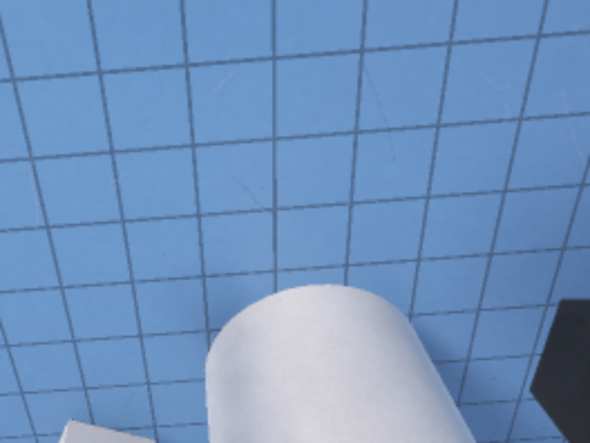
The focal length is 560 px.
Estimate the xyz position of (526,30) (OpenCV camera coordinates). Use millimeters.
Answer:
(55, -48, 148)

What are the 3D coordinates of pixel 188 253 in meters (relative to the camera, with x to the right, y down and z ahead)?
(-0.032, 0.009, 0.164)

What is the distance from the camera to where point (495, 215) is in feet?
0.581

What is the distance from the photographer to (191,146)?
0.146 metres

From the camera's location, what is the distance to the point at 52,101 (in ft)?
0.433

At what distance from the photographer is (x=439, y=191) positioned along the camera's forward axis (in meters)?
0.169

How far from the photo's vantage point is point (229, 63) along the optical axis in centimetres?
13.7

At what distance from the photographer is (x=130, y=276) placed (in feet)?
0.539

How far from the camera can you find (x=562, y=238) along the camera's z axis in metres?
0.186

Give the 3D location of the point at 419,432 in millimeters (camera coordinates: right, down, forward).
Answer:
(27, 48, 138)

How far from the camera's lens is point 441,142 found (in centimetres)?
16.1

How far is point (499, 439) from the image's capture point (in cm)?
23.4
